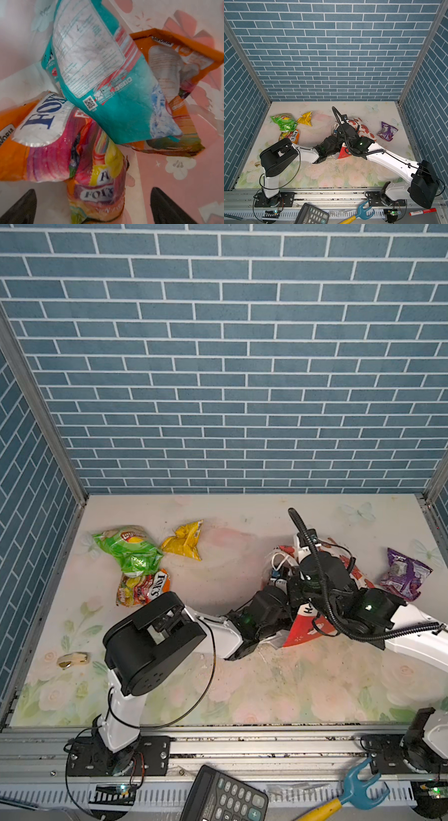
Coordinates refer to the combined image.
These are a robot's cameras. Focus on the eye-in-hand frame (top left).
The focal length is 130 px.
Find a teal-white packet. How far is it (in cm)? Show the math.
Position in the image: (103, 72)
Edges: (67, 99), (139, 49)
Apparent size = √((139 − 67)² + (99 − 49)²) = 88 px
True size ≈ 6.8 cm
Depth = focal length × true size ÷ apparent size = 130 × 6.8 ÷ 88 = 10.0 cm
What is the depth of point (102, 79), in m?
0.104
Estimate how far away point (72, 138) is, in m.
0.093
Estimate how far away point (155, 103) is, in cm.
10.6
